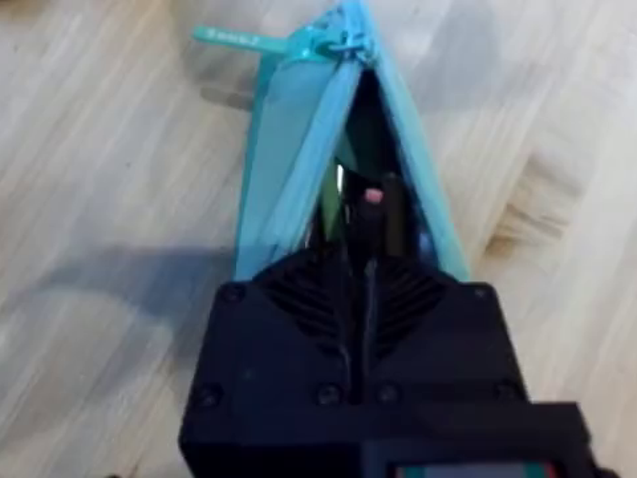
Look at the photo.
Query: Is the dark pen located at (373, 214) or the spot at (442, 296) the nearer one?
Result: the spot at (442, 296)
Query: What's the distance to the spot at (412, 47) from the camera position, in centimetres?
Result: ~29.4 centimetres
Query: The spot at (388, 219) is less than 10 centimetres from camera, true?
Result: no
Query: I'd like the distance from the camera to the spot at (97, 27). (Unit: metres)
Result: ~0.262 metres
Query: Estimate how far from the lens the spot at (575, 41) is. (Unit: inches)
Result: ~12.4 inches
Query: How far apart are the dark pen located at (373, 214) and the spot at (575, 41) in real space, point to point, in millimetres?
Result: ~237 millimetres
